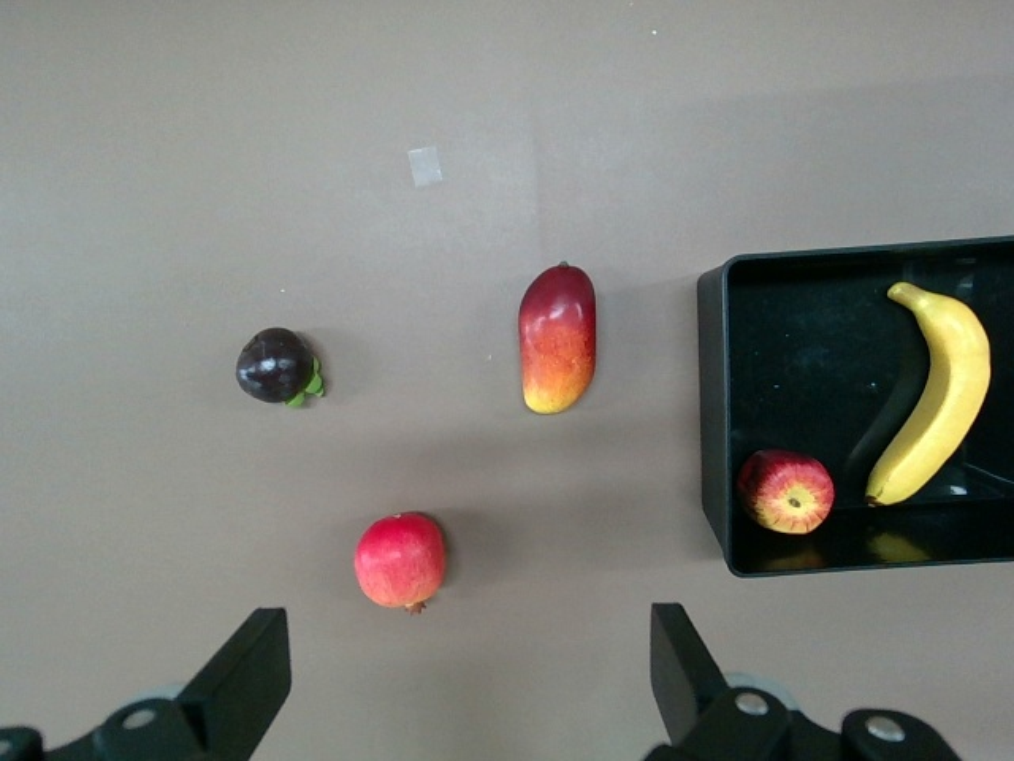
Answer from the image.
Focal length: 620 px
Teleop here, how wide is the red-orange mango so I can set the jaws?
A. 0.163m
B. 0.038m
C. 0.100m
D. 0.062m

D

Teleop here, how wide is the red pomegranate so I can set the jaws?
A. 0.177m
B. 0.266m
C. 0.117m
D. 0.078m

D

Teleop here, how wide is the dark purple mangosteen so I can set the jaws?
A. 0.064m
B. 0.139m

A

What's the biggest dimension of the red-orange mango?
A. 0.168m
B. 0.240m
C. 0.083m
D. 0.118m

D

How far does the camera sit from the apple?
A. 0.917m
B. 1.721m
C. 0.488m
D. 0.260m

C

